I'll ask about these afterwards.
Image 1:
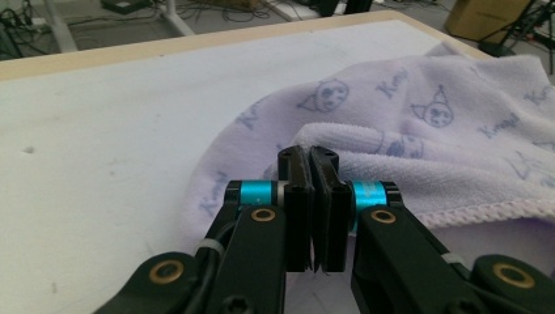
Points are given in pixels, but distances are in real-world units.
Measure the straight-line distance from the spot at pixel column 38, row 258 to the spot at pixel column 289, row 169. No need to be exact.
14 centimeters
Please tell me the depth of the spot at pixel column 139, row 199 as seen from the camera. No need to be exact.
17 centimeters
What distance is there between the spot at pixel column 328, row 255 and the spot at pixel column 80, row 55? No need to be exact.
34 centimeters
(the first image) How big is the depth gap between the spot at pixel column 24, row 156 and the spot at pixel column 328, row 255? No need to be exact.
10 centimeters
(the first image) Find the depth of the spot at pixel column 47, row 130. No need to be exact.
20 centimeters
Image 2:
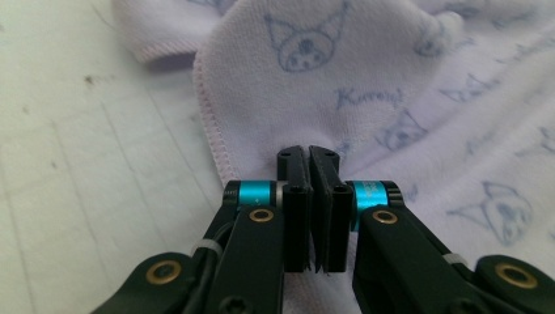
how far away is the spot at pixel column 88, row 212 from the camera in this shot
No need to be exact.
10 centimeters
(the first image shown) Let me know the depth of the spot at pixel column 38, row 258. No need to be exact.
14 centimeters
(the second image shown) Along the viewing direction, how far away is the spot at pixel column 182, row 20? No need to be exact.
12 centimeters
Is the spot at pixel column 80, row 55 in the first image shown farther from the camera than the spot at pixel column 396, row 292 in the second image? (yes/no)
yes
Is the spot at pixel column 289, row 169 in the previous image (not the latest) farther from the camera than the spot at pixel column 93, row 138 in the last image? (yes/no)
no
